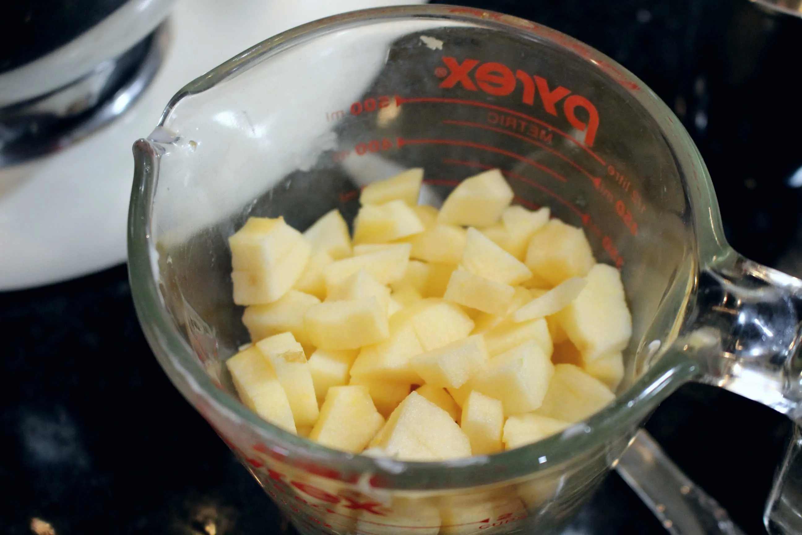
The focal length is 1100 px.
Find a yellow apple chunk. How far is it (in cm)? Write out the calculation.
Position in the image: (422, 432)
Opposite edges: (382, 428), (469, 442)
Size in pixels = sqrt((469 - 382)^2 + (442 - 428)^2) = 88 px
True size ≈ 1.8 cm
Depth = focal length * true size / size in pixels = 1100 * 1.8 / 88 = 22.5 cm
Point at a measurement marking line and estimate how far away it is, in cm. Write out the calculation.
Position in the image: (498, 108)
Opposite edges: (397, 95), (605, 163)
Size in pixels = sqrt((605 - 397)^2 + (163 - 95)^2) = 219 px
True size ≈ 5.5 cm
Depth = focal length * true size / size in pixels = 1100 * 5.5 / 219 = 27.6 cm
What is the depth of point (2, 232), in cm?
29.9
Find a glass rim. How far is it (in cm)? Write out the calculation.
Position in the image: (378, 467)
Opposite edges: (132, 274), (729, 250)
Size in pixels = sqrt((729 - 132)^2 + (274 - 250)^2) = 597 px
True size ≈ 11.2 cm
Depth = focal length * true size / size in pixels = 1100 * 11.2 / 597 = 20.6 cm
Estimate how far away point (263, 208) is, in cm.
27.4
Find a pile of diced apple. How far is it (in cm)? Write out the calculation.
Position in the image: (426, 323)
Opposite edges: (243, 320), (628, 326)
Size in pixels = sqrt((628 - 243)^2 + (326 - 320)^2) = 385 px
True size ≈ 8.8 cm
Depth = focal length * true size / size in pixels = 1100 * 8.8 / 385 = 25.1 cm
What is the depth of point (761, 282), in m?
0.208
